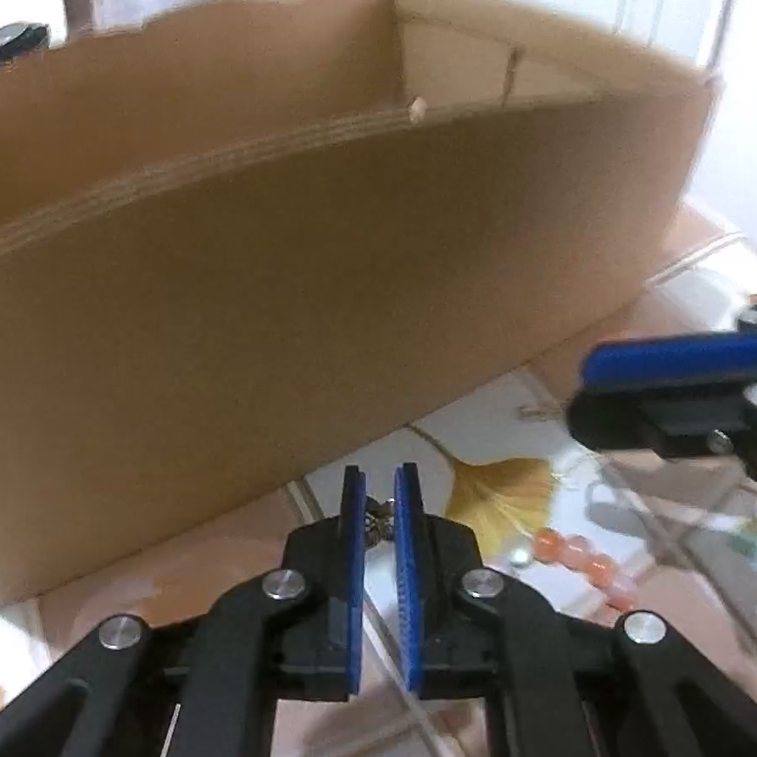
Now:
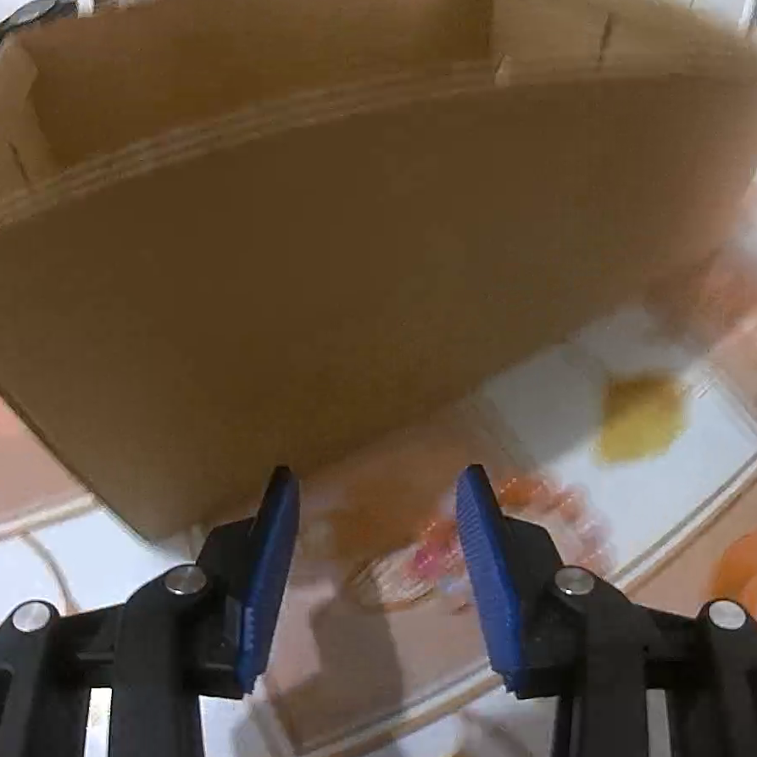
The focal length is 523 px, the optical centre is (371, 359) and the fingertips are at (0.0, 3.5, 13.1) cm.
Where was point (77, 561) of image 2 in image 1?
out of view
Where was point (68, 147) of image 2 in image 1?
out of view
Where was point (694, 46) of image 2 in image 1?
[603, 75]
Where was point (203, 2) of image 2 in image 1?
[99, 60]
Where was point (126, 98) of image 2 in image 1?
[27, 156]
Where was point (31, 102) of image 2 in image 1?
out of view
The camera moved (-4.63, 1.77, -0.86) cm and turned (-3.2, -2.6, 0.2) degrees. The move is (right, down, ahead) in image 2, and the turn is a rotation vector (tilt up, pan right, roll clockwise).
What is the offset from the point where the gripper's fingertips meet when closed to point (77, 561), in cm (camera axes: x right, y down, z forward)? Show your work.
Same point in image 1: out of view, so can't triangulate
Depth ≈ 13.0 cm
Right of the camera ≈ -8.8 cm
Down from the camera ≈ 6.0 cm
From the fingertips = (right, down, depth) - fingertips = (-8.8, 6.0, 13.0) - (0.0, 3.5, 13.1) = (-8.8, 2.5, -0.1) cm
Between the fingers? no
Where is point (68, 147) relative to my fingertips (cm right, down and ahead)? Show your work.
Same point in image 1: out of view, so can't triangulate
Depth ≈ 22.1 cm
Right of the camera ≈ -15.7 cm
Down from the camera ≈ -11.0 cm
From the fingertips = (right, down, depth) - fingertips = (-15.7, -11.0, 22.1) - (0.0, 3.5, 13.1) = (-15.7, -14.5, 9.0) cm
Between the fingers? no
